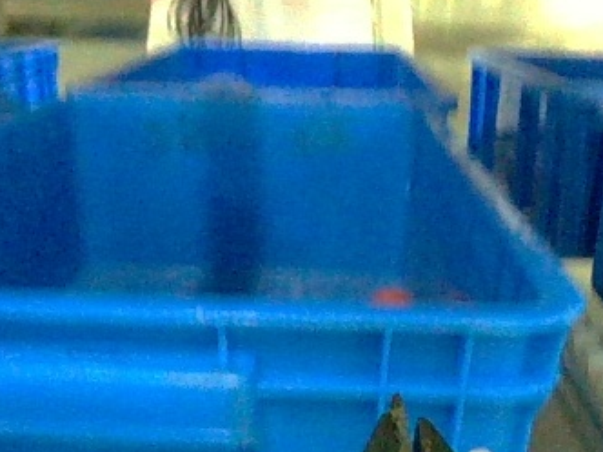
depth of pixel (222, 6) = 51.0 inches.
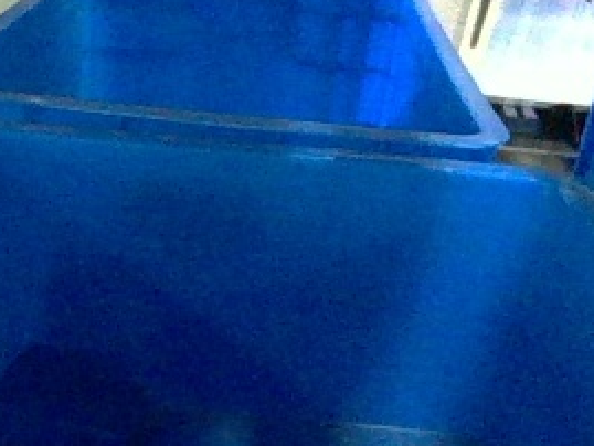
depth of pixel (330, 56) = 34.3 inches.
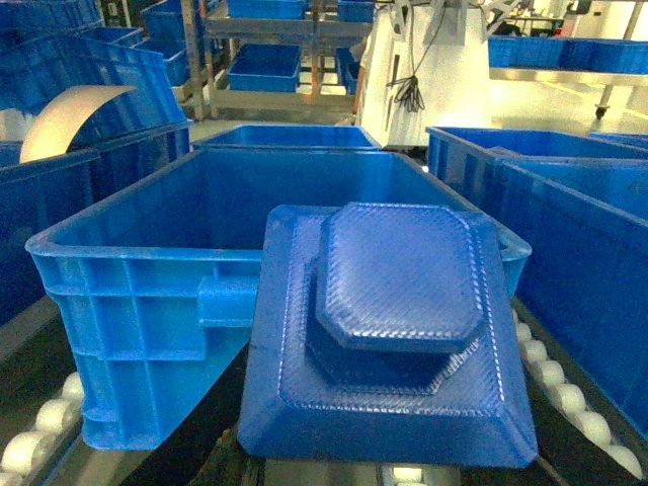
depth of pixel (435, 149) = 39.0 inches.
